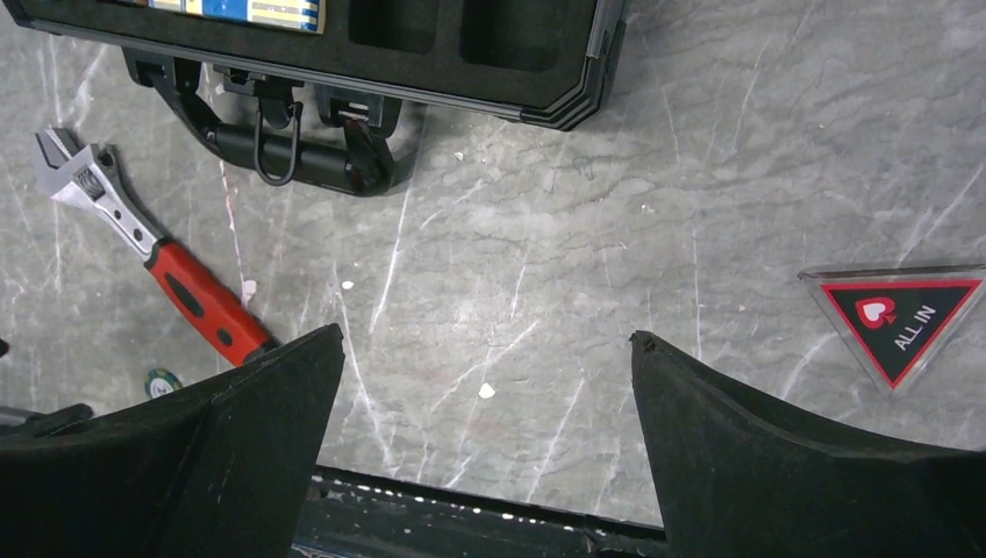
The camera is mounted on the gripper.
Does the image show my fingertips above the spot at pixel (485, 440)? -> yes
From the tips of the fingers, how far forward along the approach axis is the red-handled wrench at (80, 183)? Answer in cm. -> 18.9 cm
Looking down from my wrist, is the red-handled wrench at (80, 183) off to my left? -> yes
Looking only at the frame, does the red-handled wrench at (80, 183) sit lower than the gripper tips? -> no
